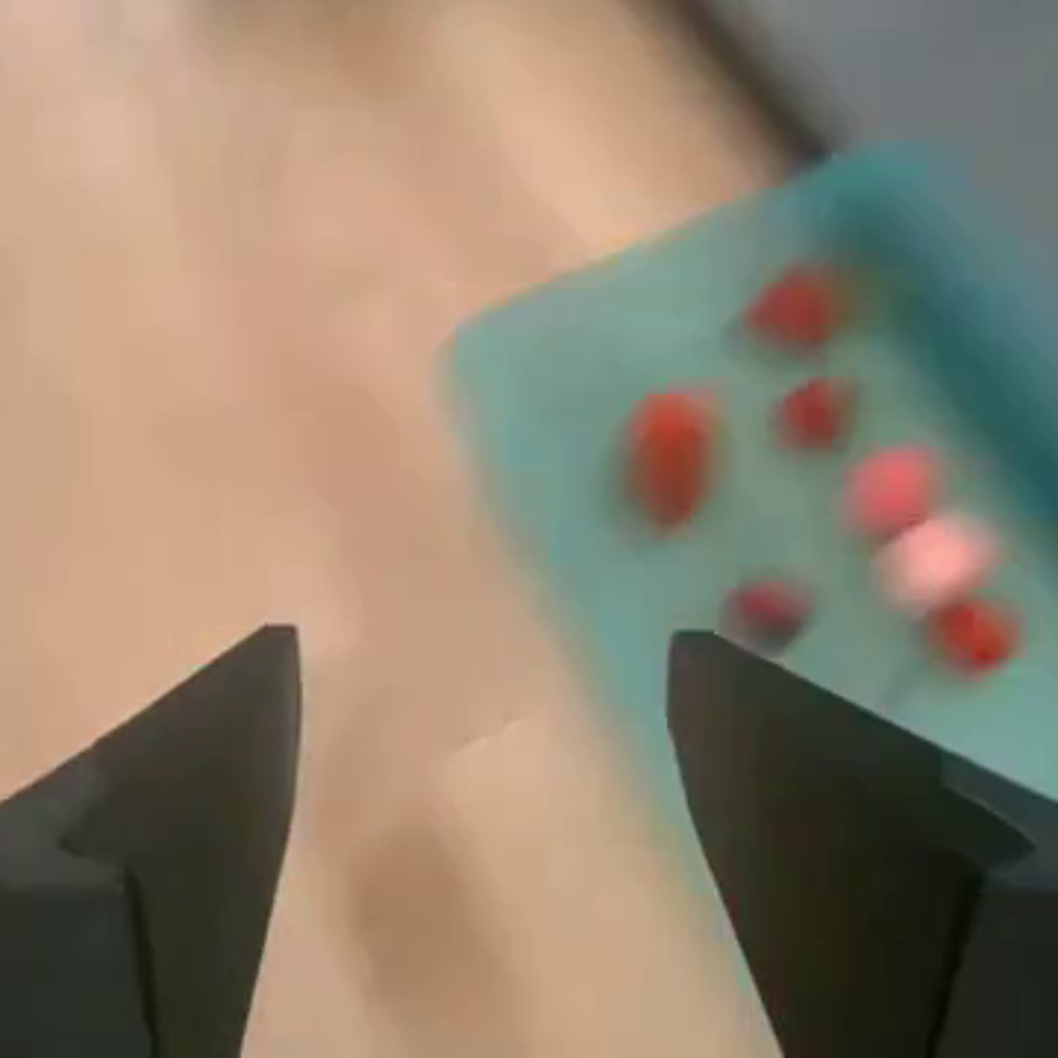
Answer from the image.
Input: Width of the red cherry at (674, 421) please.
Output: 2.6 cm
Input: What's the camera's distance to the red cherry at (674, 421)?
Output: 31.6 cm
